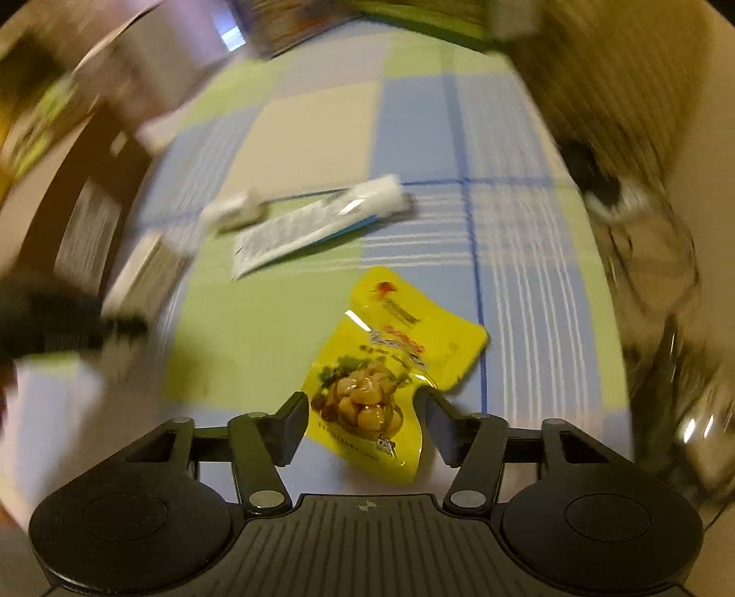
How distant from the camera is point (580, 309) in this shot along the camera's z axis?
0.589 ft

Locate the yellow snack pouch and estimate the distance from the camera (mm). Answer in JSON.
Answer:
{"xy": [391, 376], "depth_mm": 177}

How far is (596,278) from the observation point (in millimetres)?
184

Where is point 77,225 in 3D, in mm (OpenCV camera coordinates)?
(-280, -86, 237)

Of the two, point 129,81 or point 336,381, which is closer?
point 336,381

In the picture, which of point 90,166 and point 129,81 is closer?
point 90,166

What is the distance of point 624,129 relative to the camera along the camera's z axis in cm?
43.9

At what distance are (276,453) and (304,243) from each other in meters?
0.165

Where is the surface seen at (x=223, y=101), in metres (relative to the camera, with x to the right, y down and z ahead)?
(-0.190, -0.286, 0.368)

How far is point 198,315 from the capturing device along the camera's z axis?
24.0cm

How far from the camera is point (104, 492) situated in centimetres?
4.6

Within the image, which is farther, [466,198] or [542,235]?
[466,198]

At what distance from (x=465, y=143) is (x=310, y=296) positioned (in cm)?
17.7

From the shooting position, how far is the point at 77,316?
0.498ft

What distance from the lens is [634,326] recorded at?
16.84 inches

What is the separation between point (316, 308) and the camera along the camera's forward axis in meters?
0.220

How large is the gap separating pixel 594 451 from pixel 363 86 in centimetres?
37.4

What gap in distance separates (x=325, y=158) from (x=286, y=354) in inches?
6.78
